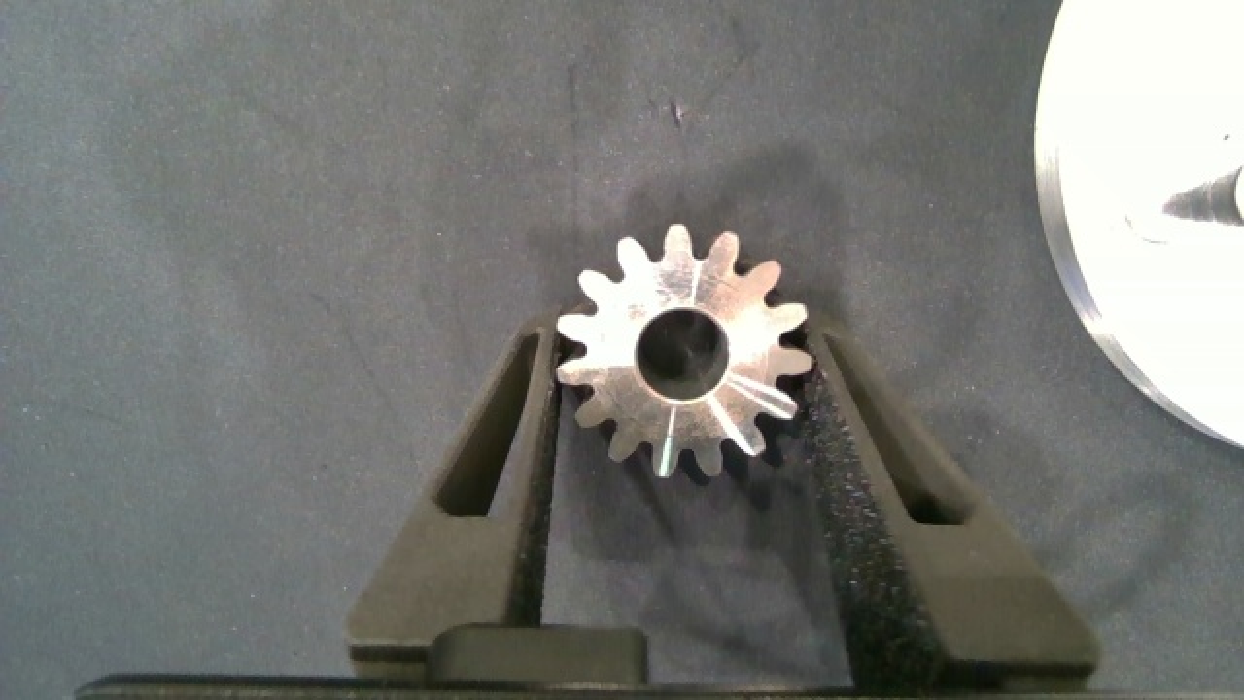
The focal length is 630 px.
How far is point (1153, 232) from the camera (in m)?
0.115
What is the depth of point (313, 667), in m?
0.143
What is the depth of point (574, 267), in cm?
12.6
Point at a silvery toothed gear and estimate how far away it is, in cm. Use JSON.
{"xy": [685, 362], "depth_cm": 12.4}
